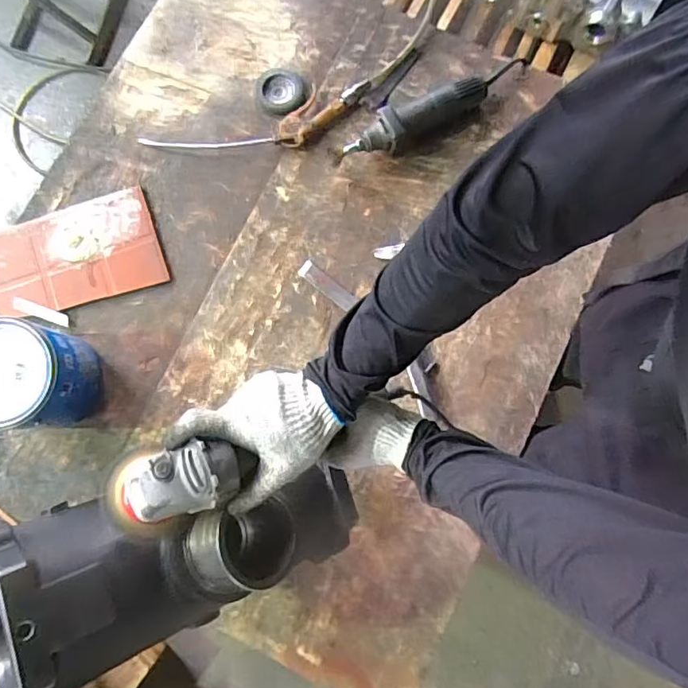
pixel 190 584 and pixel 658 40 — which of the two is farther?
pixel 190 584

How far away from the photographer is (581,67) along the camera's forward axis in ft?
4.24

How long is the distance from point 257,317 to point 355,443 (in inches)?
16.06

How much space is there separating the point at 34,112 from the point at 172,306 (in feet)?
3.46

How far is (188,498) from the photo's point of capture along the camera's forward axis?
1.484 feet

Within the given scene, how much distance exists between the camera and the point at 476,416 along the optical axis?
85.6 cm

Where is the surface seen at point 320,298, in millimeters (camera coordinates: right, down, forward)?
(-40, -75, 865)

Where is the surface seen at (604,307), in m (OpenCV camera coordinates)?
(0.332, -0.047, 0.696)

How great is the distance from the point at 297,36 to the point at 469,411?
2.421 ft

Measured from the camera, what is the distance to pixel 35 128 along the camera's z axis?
4.798ft

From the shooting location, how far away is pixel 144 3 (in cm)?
156.5

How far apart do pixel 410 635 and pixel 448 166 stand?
760 millimetres

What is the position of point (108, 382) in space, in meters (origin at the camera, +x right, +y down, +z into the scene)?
(-0.389, 0.064, 0.839)

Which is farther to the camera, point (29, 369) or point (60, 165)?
point (60, 165)

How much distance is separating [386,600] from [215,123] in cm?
84.9

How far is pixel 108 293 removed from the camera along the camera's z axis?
0.86 m

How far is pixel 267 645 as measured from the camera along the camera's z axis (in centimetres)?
79.1

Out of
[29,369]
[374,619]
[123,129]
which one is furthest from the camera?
[123,129]

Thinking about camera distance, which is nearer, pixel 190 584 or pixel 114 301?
pixel 190 584

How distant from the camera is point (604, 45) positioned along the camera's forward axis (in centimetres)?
124.6

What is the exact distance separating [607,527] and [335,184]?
0.70m

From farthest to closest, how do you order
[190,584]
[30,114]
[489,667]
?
[30,114], [489,667], [190,584]

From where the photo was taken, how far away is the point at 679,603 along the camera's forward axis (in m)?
0.31
